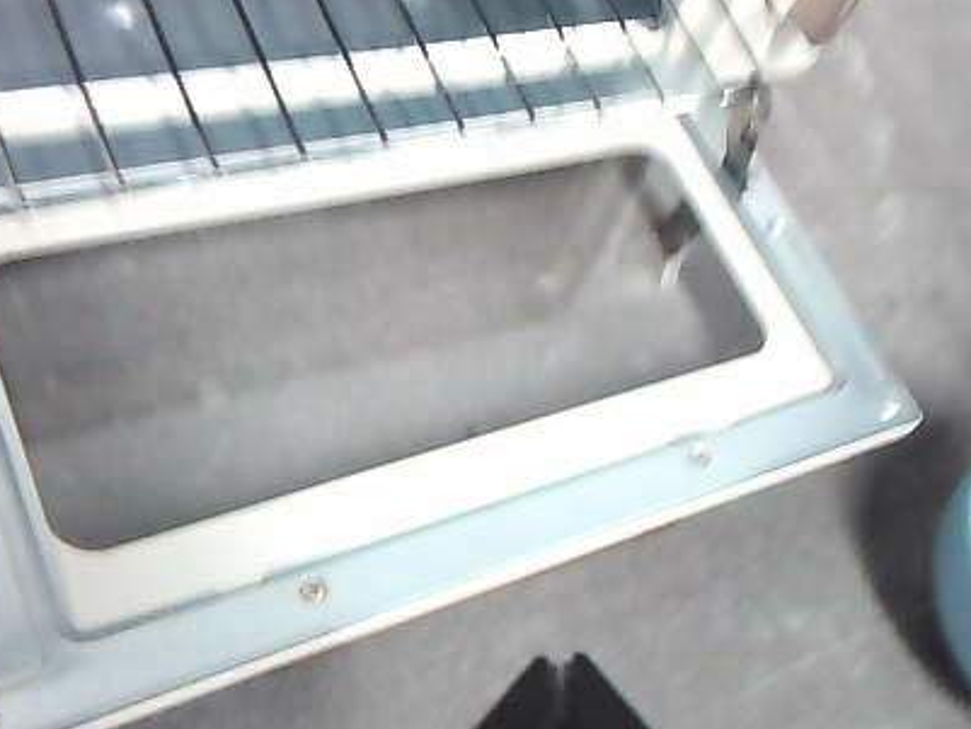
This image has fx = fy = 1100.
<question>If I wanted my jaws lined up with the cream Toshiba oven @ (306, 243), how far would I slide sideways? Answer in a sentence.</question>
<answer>The left/right displacement of the cream Toshiba oven @ (306, 243) relative to the tool tip is 89 mm to the left.</answer>
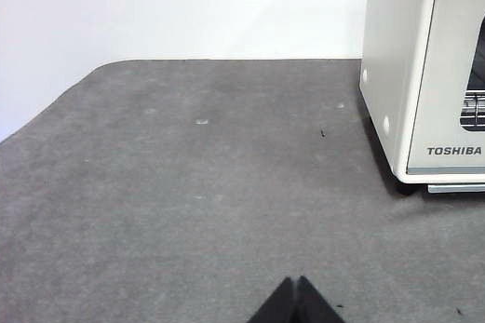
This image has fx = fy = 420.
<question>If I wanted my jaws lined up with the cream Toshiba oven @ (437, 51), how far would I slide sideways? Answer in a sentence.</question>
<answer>The left/right displacement of the cream Toshiba oven @ (437, 51) relative to the tool tip is 92 mm to the right.</answer>
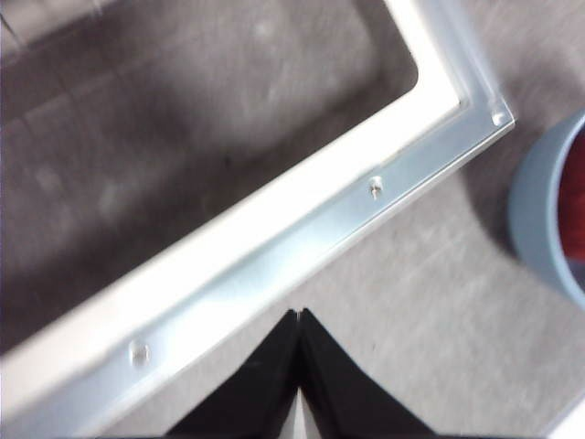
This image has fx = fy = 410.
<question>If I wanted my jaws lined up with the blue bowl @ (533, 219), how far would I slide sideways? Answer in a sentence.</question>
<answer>The left/right displacement of the blue bowl @ (533, 219) relative to the tool tip is 123 mm to the right.</answer>
